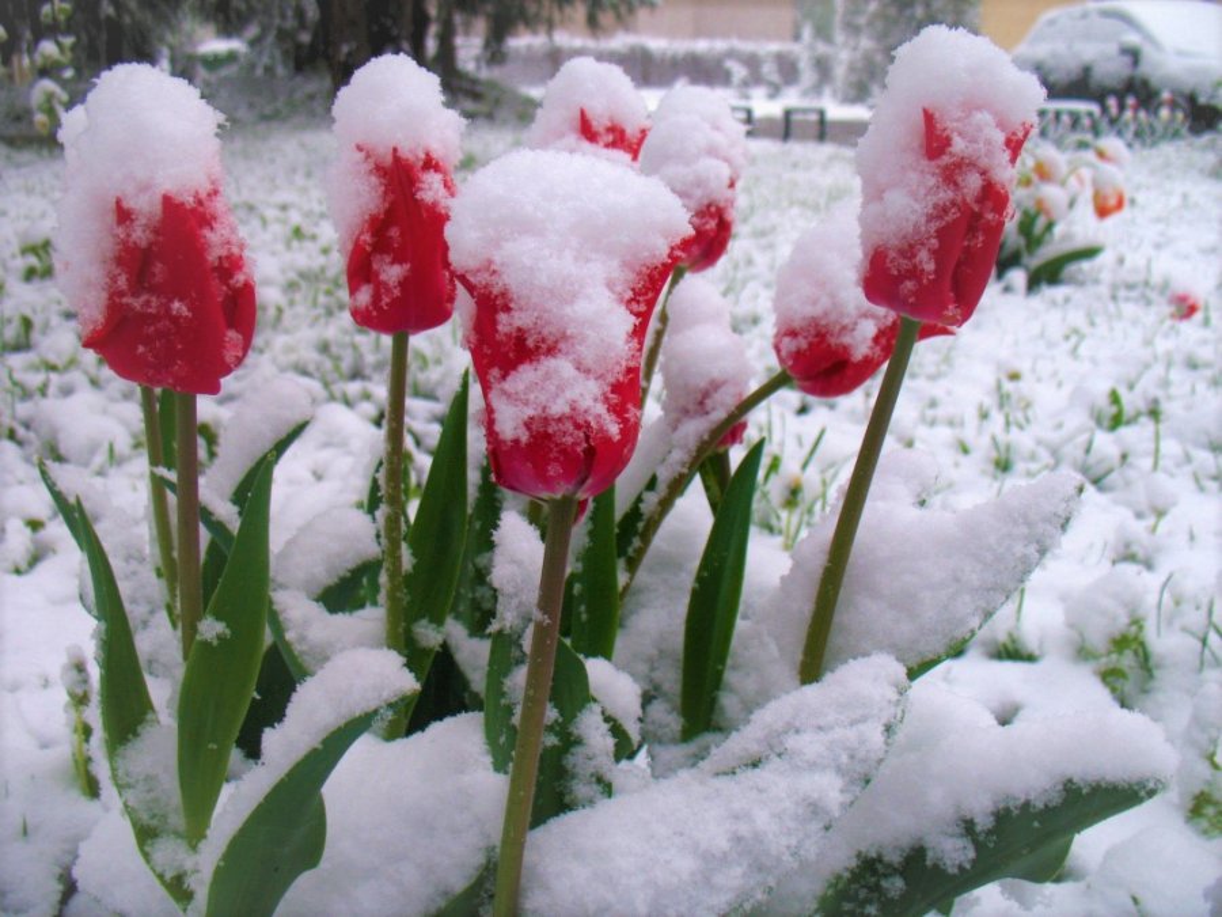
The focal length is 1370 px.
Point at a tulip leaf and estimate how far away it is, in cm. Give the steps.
Location: (120, 692)
Edges: (79, 500), (185, 908)
Span in pixels = √((185 - 79)² + (908 - 500)²) = 422 px
Actual span ≈ 11.4 cm
Depth = focal length · actual span / span in pixels = 1370 · 11.4 / 422 = 37.0 cm
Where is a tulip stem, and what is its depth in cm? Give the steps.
Location: (394, 507)
Edges: (394, 735), (398, 332)
Span in pixels = √((398 - 394)² + (735 - 332)²) = 403 px
Actual span ≈ 11.6 cm
Depth = focal length · actual span / span in pixels = 1370 · 11.6 / 403 = 39.4 cm
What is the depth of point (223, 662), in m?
0.356
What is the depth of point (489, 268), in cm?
28.2
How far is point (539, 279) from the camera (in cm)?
28.1
